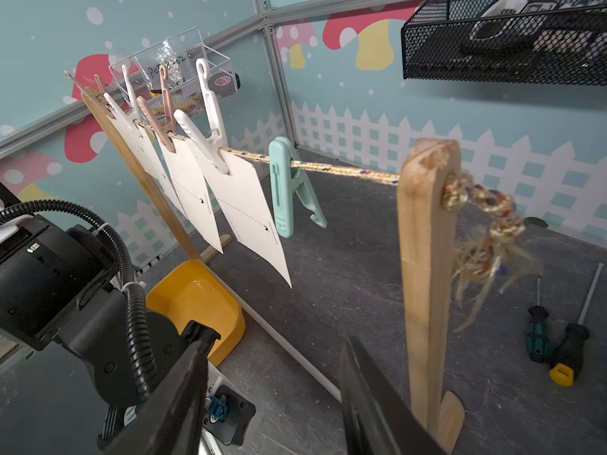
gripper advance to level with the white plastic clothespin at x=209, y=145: 14 centimetres
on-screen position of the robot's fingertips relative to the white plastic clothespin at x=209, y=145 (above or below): below
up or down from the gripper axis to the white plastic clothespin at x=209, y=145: up
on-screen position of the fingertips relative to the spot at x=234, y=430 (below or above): above
